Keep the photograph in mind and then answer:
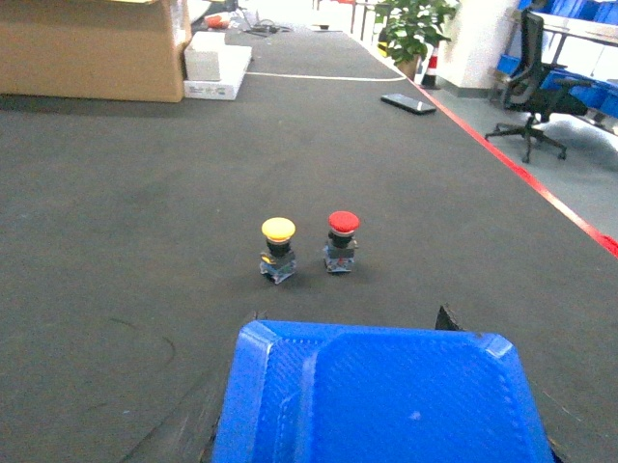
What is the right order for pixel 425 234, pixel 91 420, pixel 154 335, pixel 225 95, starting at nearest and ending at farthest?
pixel 91 420, pixel 154 335, pixel 425 234, pixel 225 95

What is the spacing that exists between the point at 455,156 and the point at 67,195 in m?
0.78

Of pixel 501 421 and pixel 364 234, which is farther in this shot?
pixel 364 234

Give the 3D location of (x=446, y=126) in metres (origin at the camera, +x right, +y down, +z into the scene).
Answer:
(0.346, -0.309, 1.054)

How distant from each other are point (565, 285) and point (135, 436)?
55.1 centimetres

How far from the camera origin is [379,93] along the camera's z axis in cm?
127.7

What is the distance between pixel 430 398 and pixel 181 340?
0.40 m

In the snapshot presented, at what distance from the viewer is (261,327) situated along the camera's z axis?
77 mm

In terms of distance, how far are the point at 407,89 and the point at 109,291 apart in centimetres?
118.2

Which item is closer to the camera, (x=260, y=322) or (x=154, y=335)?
(x=260, y=322)

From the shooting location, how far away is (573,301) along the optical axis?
0.51 metres

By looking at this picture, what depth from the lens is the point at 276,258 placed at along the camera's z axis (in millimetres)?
473

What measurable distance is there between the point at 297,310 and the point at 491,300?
0.25 m

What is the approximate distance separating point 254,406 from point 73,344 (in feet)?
1.37

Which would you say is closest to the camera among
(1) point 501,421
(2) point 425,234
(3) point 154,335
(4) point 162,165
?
(1) point 501,421

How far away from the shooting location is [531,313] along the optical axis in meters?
0.49

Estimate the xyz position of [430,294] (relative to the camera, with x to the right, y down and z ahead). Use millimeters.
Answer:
(143, 70, 501)

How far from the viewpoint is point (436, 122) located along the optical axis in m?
1.07

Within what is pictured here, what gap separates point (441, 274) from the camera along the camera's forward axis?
1.763 ft

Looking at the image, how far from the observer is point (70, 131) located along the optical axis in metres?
0.84

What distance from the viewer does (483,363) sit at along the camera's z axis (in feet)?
0.22

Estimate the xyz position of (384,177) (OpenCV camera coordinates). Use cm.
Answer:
(13.2, -12.7, 77.7)

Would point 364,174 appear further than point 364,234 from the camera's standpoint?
Yes
